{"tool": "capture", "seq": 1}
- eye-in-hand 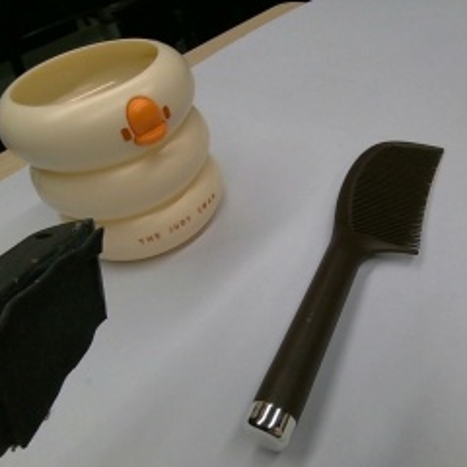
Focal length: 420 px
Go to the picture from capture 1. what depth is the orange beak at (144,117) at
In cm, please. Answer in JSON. {"value_cm": 19.2}
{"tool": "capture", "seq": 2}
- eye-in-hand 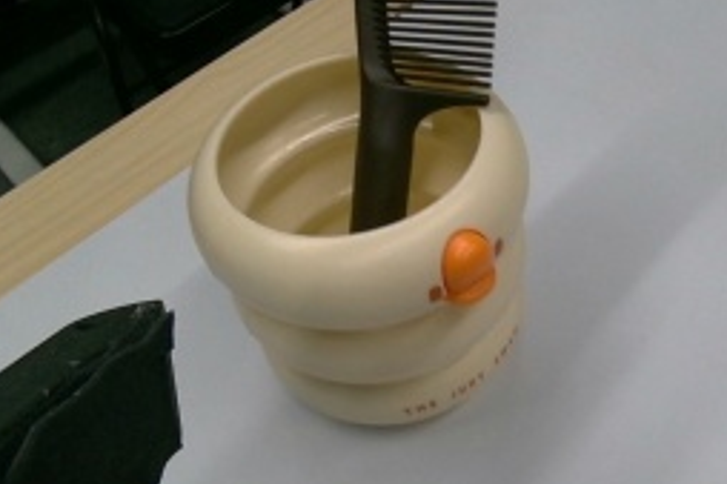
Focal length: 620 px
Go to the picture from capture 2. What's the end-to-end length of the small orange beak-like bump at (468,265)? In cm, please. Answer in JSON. {"value_cm": 2.1}
